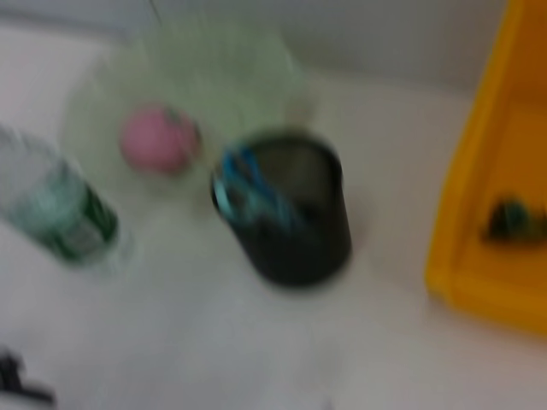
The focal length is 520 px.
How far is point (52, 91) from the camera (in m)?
0.549
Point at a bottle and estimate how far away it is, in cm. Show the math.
Position in the image: (60, 214)
Endpoints: (22, 231), (70, 166)
Apparent size = sqrt((70 - 22)^2 + (231 - 166)^2) = 81 px
Real size ≈ 5.3 cm
Depth = focal length * real size / apparent size = 520 * 5.3 / 81 = 34.0 cm
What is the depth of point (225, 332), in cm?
35.6
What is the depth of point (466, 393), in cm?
30.7
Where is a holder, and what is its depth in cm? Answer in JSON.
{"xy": [286, 209], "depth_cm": 30.4}
